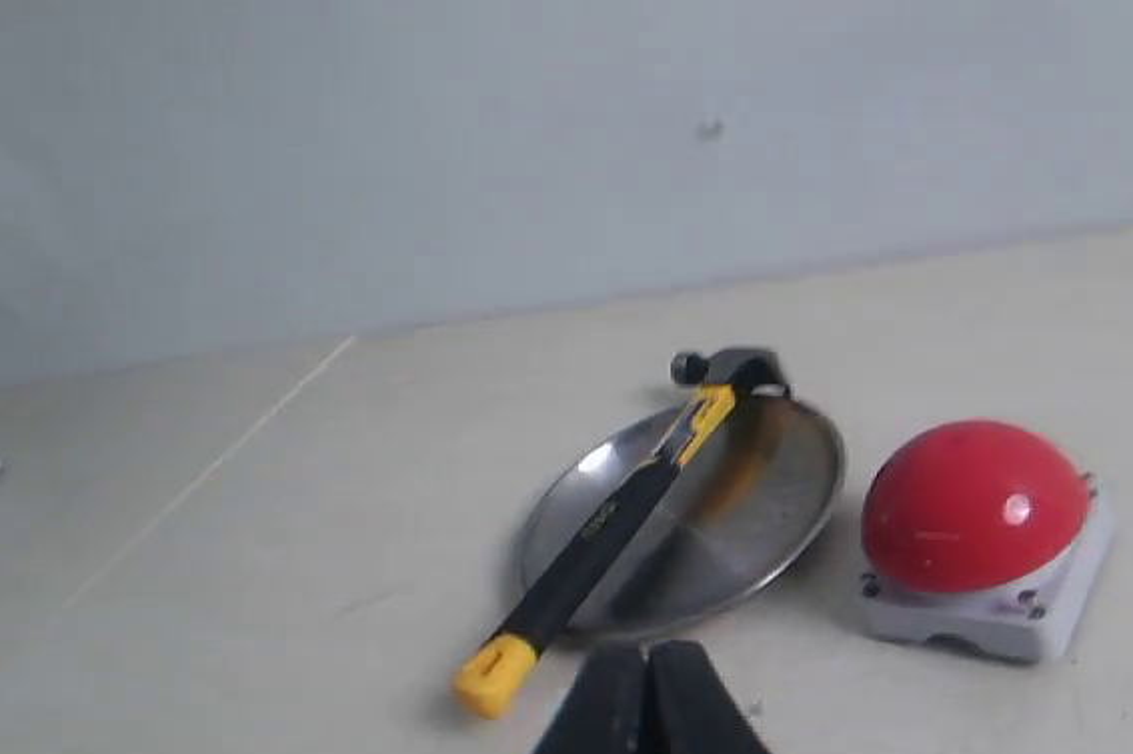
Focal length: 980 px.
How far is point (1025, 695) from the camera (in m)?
0.40
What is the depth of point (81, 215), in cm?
116.1
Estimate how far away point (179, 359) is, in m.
1.28
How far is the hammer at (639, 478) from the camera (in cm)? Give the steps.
Actual span ≈ 25.8 cm
Edges: (453, 686), (757, 348)
Span in pixels = √((757 - 453)² + (686 - 348)²) = 455 px
Distance from the camera = focal length × actual span / span in pixels = 980 × 25.8 / 455 = 55.6 cm
